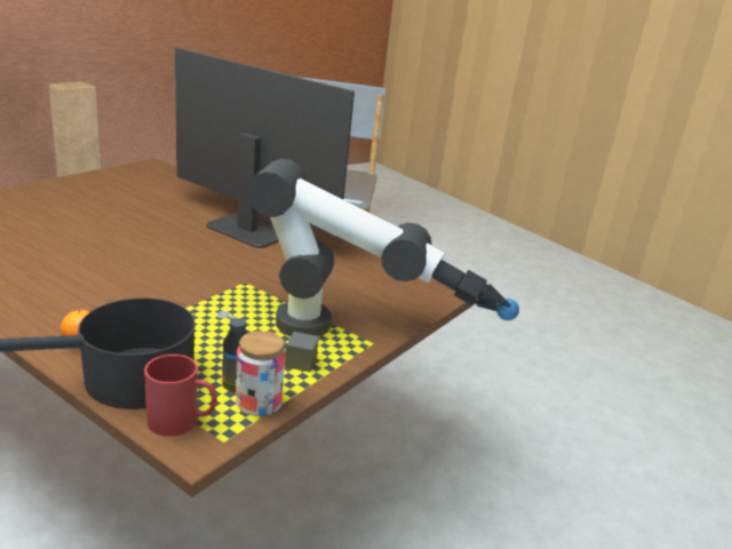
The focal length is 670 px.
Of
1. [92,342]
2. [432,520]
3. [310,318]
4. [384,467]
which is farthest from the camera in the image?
[384,467]

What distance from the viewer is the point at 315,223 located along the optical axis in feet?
4.487

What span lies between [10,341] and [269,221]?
0.985 metres

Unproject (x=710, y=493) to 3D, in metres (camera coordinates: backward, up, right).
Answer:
(-2.072, -0.676, 1.065)

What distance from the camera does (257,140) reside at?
1.793m

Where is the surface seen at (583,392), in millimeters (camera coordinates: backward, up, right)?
(-2494, -440, 810)

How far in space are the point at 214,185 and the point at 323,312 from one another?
0.688 m

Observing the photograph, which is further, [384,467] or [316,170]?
[384,467]

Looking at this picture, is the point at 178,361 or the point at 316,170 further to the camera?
the point at 316,170

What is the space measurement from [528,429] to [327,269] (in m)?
1.181

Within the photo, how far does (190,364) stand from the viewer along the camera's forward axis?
1.143 metres

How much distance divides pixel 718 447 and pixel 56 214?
2242 mm

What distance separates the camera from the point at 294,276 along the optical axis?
1.384 m

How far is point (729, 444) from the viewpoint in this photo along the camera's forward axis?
2308 mm

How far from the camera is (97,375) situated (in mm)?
1150

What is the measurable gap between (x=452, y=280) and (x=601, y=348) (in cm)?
167.3

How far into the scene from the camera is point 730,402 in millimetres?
2547

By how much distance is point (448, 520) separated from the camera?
185.3 cm

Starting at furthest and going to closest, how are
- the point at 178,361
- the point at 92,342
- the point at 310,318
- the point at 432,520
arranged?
the point at 432,520
the point at 310,318
the point at 92,342
the point at 178,361

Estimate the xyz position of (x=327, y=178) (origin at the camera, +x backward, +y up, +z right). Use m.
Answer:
(-1.721, 0.245, -0.098)

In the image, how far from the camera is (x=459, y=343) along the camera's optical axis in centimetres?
271.4

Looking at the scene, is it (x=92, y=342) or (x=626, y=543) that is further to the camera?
(x=626, y=543)

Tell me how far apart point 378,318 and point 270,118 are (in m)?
0.620
